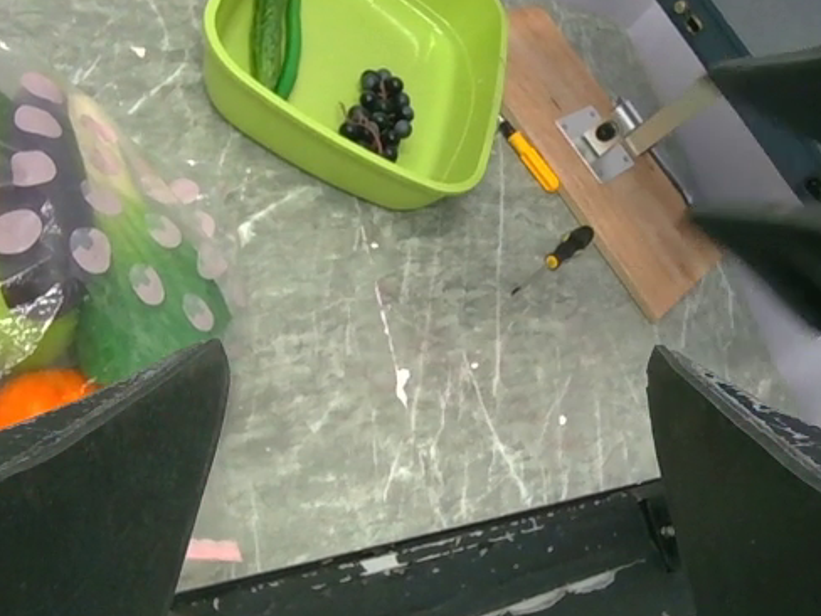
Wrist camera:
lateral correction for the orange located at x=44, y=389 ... left
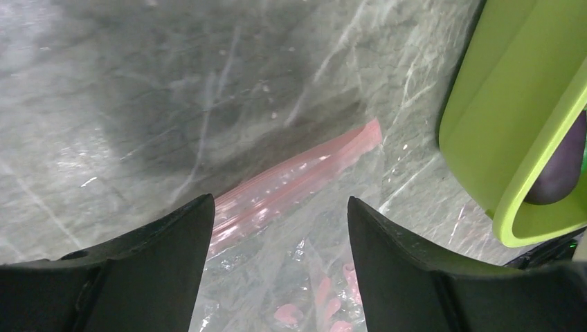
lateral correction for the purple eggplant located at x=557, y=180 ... right
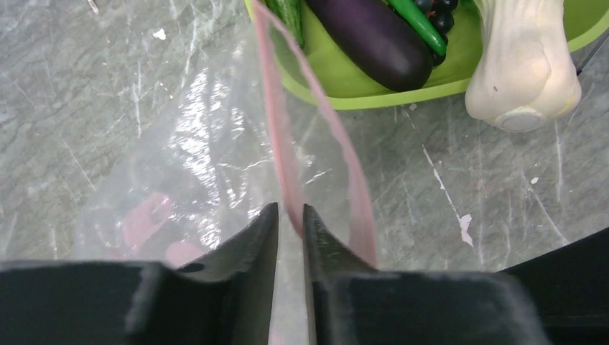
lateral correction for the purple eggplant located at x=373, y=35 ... right
